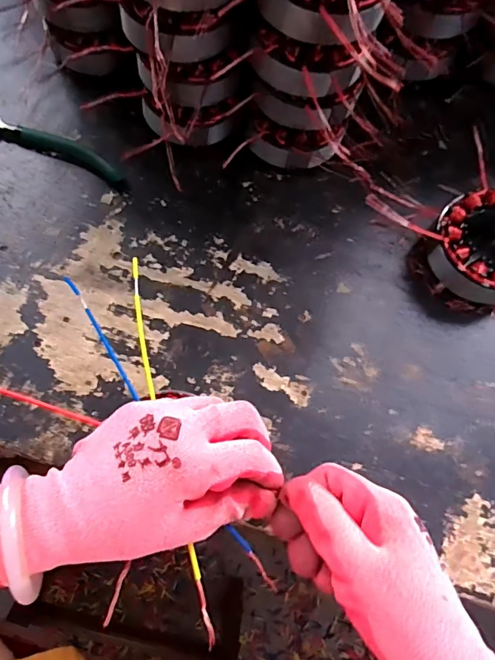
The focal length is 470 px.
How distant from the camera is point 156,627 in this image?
0.77m

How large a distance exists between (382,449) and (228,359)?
0.13m

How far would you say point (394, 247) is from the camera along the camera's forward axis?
411 mm

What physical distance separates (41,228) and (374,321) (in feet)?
0.91

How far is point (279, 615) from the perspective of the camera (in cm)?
79.8

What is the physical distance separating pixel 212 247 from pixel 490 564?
0.982 feet

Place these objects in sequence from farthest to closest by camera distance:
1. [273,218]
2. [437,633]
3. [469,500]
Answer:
[273,218]
[469,500]
[437,633]

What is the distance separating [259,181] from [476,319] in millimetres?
212

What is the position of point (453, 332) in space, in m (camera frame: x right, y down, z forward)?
(0.160, 0.003, 0.393)

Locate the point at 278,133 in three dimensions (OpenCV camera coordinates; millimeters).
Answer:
(23, -160, 398)

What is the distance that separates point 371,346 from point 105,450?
218 mm

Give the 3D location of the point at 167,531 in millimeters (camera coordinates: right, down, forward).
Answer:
(-42, 105, 240)

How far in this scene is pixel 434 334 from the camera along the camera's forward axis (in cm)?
38.9

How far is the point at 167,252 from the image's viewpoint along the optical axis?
0.38m

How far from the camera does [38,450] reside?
311 millimetres

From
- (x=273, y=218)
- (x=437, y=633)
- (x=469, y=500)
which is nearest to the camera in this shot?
(x=437, y=633)

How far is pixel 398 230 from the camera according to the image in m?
0.41

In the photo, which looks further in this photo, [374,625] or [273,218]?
[273,218]

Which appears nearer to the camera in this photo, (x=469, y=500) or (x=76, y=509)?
(x=76, y=509)

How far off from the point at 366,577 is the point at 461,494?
14.6cm

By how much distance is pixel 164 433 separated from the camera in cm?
24.2

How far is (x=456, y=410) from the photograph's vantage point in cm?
36.6
